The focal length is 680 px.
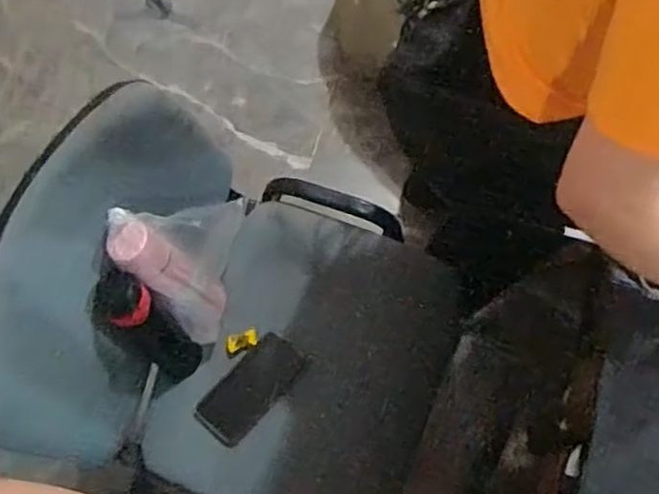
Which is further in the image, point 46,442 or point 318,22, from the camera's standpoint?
point 318,22

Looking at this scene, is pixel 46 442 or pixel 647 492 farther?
pixel 46 442

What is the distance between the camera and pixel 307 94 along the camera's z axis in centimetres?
173.9

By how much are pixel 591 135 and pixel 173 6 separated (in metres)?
1.57

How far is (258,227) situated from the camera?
108.1 cm

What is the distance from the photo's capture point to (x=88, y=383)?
867mm

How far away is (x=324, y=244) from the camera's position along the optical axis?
3.540 ft

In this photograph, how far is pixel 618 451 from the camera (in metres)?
0.68

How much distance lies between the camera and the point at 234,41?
6.065 feet

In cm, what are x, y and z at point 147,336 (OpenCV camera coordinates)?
(-25.4, 12.4, 93.4)

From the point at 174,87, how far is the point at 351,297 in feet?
2.86

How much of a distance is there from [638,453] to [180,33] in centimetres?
154.5

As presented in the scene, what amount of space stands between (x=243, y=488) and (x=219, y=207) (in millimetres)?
407

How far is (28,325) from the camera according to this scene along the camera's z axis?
0.78 m

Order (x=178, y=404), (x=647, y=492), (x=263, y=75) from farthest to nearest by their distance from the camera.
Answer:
(x=263, y=75) > (x=178, y=404) > (x=647, y=492)

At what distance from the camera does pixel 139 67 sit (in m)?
1.80

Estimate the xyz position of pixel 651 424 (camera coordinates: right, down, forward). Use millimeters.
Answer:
(316, 175, 688)

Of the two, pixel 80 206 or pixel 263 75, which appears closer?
pixel 80 206

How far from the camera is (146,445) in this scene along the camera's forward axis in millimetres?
1004

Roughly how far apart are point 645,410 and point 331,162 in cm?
115.8

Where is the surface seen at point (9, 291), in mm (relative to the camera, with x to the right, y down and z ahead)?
(-363, 50, 754)

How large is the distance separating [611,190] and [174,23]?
5.107 ft

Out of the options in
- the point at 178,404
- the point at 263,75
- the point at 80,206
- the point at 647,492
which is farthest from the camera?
the point at 263,75
